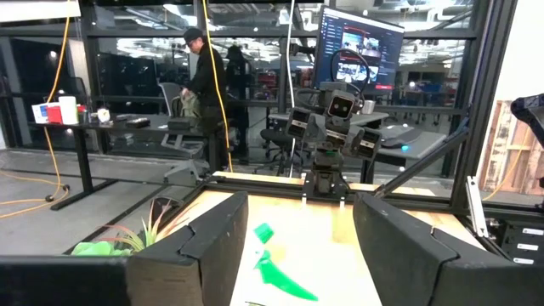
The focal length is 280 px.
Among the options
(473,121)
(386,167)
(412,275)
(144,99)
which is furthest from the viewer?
(144,99)

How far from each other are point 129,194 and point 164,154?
3.355 feet

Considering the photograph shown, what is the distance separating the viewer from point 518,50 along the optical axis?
2639mm

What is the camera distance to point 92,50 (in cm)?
344.2

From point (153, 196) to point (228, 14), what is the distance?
2265mm

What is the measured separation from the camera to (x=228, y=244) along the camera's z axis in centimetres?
7.8

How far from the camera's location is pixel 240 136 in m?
3.500

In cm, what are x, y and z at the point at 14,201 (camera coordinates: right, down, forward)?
(-233.2, 40.3, 244.0)

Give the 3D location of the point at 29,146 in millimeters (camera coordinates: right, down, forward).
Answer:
(-3350, -129, 3719)

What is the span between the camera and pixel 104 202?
8.077ft

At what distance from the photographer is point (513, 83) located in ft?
8.901

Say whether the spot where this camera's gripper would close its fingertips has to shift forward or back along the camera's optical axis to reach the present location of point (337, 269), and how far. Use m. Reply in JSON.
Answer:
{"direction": "forward", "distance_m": 0.413}

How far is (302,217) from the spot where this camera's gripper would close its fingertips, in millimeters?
629

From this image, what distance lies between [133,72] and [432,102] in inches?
145.41

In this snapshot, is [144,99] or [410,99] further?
[144,99]

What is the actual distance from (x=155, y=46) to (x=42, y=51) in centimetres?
146.3

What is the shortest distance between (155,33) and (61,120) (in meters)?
1.769

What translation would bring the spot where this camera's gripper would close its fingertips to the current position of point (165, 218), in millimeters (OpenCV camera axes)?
(-275, 134, 557)

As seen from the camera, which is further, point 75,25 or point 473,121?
point 75,25

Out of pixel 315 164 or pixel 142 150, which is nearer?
pixel 315 164

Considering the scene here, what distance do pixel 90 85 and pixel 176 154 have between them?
136.8cm

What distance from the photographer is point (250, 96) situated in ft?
11.125

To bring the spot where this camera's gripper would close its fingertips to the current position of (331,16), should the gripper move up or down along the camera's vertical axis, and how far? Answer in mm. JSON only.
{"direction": "up", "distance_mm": 608}

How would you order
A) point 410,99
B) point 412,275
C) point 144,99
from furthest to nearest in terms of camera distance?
1. point 144,99
2. point 410,99
3. point 412,275

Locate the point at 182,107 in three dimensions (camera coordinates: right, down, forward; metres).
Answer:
(-0.805, -0.424, 2.400)

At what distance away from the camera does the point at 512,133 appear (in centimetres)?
289.1

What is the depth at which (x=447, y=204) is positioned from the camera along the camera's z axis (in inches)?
30.54
